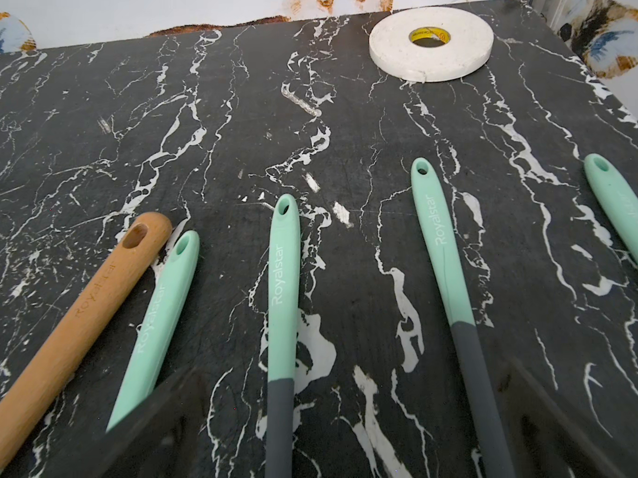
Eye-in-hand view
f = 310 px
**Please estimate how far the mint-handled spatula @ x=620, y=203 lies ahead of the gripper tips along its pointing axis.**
4 inches

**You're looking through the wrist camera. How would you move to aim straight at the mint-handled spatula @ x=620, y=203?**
right: 6 inches, then up: 0 inches

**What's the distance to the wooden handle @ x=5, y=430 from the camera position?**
5 inches

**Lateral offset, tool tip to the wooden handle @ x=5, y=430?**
left: 6 inches

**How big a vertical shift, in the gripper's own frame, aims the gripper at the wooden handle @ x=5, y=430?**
down: 2 inches

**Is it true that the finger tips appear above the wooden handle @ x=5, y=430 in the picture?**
yes

